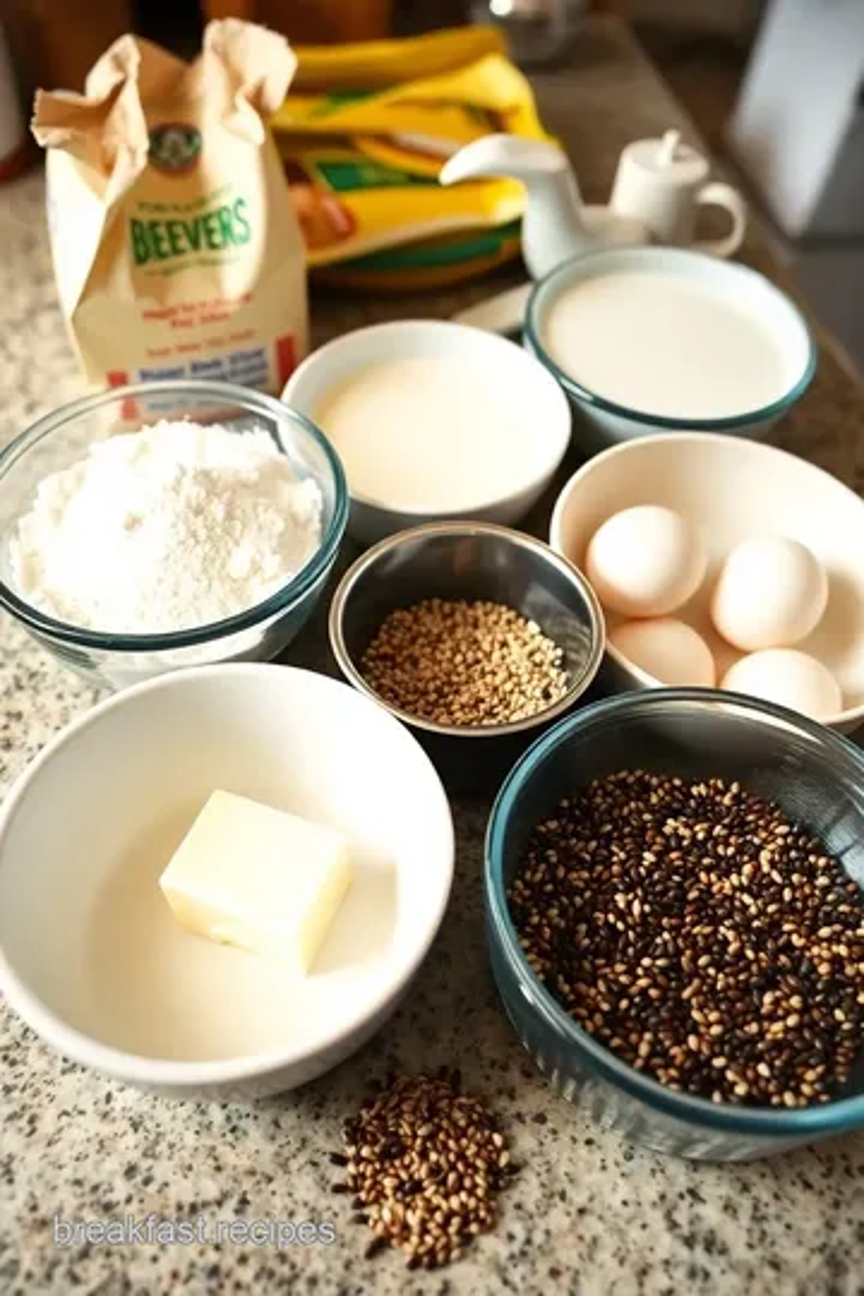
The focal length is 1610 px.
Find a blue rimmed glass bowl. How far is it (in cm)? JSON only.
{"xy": [699, 274], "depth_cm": 95.5}
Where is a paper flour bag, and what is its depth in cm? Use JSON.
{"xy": [178, 212], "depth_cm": 84.1}
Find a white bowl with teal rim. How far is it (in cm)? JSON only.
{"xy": [670, 346], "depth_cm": 91.9}
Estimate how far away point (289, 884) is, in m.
0.69
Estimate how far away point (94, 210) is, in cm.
82.7
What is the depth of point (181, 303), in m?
0.85
